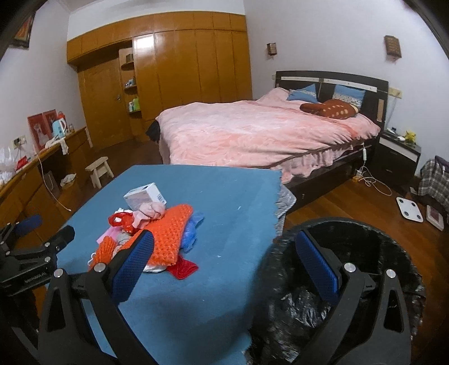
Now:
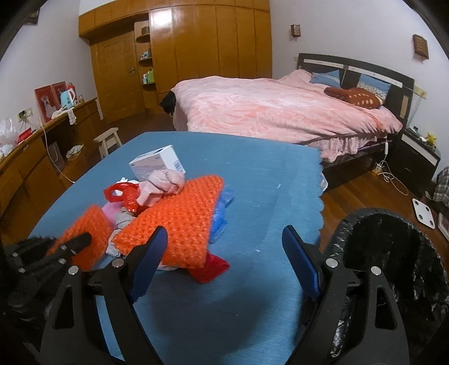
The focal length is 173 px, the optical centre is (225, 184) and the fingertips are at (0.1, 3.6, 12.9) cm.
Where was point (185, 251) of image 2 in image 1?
[164, 254]
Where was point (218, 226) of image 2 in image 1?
[190, 240]
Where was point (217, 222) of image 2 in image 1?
[189, 237]
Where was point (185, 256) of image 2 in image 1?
[164, 257]
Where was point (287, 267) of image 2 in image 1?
[240, 267]
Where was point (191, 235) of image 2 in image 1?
[167, 245]
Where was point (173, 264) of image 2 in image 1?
[157, 263]
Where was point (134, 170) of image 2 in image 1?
[128, 202]
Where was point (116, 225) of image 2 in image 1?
[118, 242]
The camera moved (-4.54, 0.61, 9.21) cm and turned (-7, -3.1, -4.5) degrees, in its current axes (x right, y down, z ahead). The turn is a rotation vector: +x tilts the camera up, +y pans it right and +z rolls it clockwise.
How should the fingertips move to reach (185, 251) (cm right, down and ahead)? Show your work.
Same point in image 1: (164, 254)
Lens distortion: too large to triangulate
Estimated depth ≈ 13.7 cm
Right of the camera ≈ -3.4 cm
Down from the camera ≈ 5.7 cm
From the fingertips = (right, down, depth) − fingertips = (-3.4, 5.7, 13.7) − (0.1, 3.6, 12.9) = (-3.5, 2.1, 0.8) cm
If I closed now, would that point be between the fingertips? no
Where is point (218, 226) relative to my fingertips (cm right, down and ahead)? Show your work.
Same point in image 1: (190, 240)
Lens distortion: too large to triangulate
Estimated depth ≈ 21.6 cm
Right of the camera ≈ -0.8 cm
Down from the camera ≈ 5.4 cm
From the fingertips = (right, down, depth) − fingertips = (-0.8, 5.4, 21.6) − (0.1, 3.6, 12.9) = (-0.9, 1.8, 8.7) cm
If I closed now, would that point be between the fingertips? no
